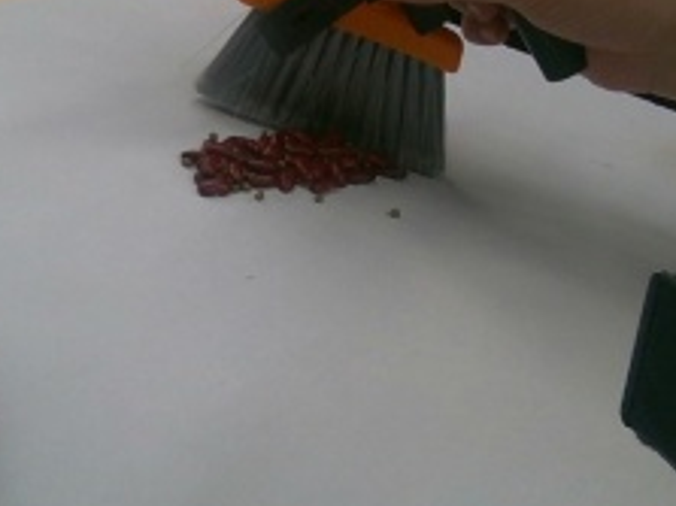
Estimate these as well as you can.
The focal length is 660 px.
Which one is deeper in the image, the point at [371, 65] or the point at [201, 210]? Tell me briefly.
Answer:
The point at [371, 65], I'd say.
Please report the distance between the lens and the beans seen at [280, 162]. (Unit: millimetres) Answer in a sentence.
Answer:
The depth is 340 mm.
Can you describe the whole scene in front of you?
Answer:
A hand at the top is holding a brush with grey bristles and an orange band against a pile of dark red beans on a plain pale surface. A few small bits lie just outside the pile, and a dark green object juts in at the right edge.
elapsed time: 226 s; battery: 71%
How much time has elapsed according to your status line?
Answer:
226 seconds
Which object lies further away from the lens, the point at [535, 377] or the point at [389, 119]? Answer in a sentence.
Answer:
The point at [389, 119] is deeper.
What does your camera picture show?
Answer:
It shows a hand-held brush with grey bristles touching a heap of reddish beans on a pale surface.
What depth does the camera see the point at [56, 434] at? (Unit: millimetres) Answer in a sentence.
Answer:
Its depth is about 183 mm.
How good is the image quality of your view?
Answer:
It is rather dim and soft, with fine details blurred.
